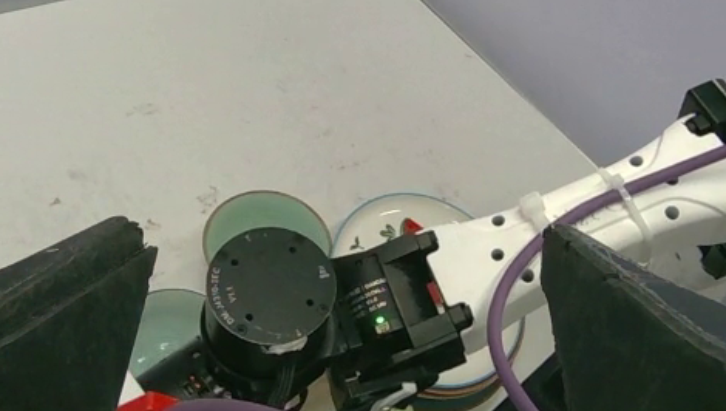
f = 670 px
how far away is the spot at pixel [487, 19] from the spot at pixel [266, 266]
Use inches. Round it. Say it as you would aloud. thirty-four inches
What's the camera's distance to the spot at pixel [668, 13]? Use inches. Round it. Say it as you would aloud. thirty-four inches
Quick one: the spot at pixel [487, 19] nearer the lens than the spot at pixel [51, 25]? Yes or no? no
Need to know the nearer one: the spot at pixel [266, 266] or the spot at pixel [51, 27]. the spot at pixel [266, 266]
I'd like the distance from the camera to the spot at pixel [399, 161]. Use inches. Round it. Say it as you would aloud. thirty-three inches
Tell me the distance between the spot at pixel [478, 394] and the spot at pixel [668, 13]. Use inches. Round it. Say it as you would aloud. twenty-two inches
